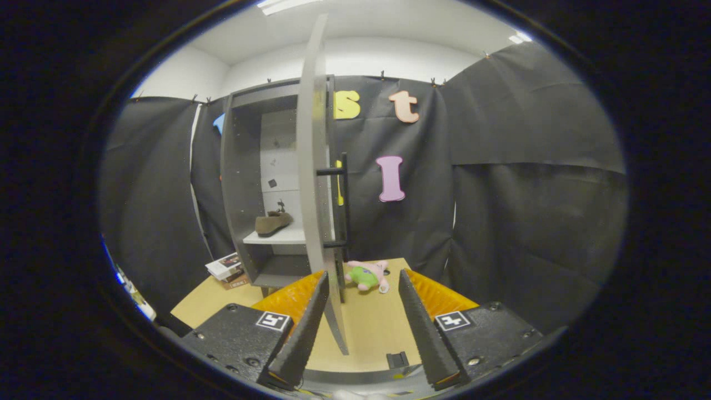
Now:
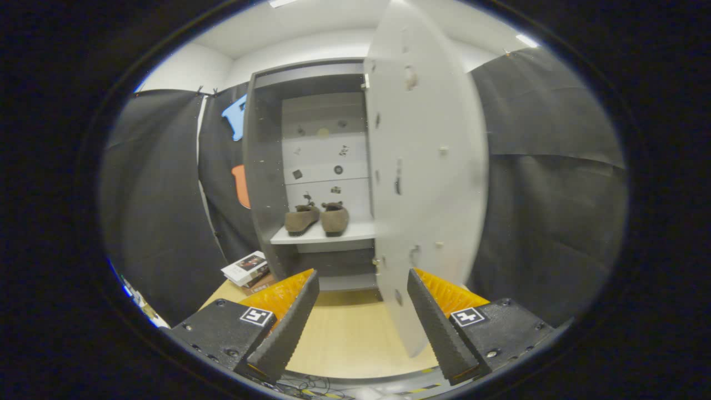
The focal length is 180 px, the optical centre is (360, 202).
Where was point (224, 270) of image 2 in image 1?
[208, 266]
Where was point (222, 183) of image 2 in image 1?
[211, 187]
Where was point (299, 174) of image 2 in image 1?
[274, 183]
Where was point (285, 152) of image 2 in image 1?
[262, 163]
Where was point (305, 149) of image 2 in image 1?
[279, 161]
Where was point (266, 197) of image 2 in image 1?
[241, 203]
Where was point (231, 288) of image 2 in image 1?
[214, 282]
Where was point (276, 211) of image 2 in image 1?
[250, 215]
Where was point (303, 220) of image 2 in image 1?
[270, 224]
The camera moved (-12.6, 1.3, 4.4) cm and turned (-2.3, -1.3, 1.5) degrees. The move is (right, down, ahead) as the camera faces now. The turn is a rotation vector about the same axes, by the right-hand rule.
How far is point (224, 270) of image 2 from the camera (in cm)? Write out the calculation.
Match in image 1: (208, 266)
Lens distortion: too large to triangulate
Depth by eye ≈ 57.2 cm
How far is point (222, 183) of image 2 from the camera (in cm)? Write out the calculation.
Match in image 1: (211, 187)
Lens distortion: too large to triangulate
Depth by eye ≈ 81.0 cm
